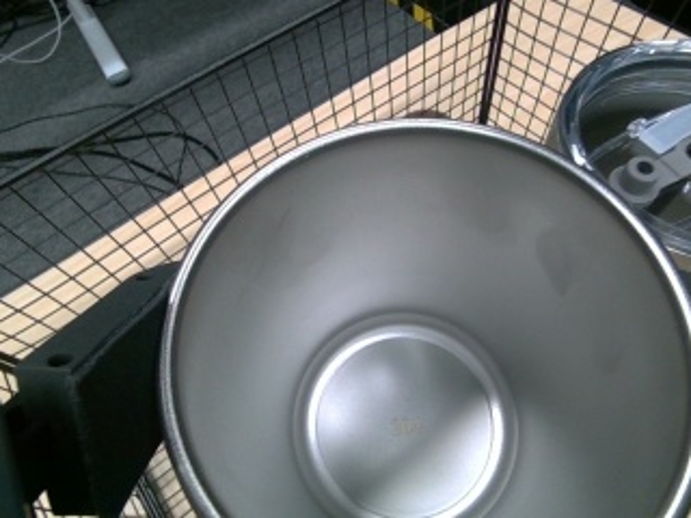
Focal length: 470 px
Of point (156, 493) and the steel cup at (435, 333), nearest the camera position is the steel cup at (435, 333).
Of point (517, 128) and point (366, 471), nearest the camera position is point (366, 471).
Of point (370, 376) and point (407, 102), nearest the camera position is point (370, 376).
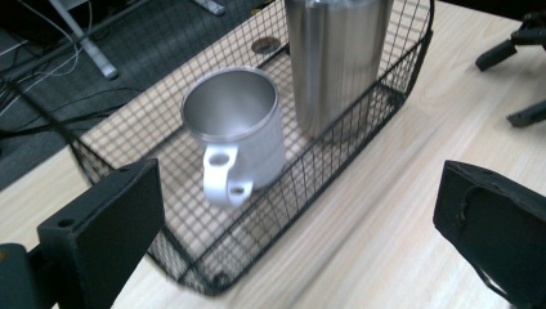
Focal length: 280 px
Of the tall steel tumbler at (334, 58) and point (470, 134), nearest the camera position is the tall steel tumbler at (334, 58).
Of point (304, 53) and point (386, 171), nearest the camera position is point (304, 53).
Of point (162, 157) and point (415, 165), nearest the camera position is point (415, 165).
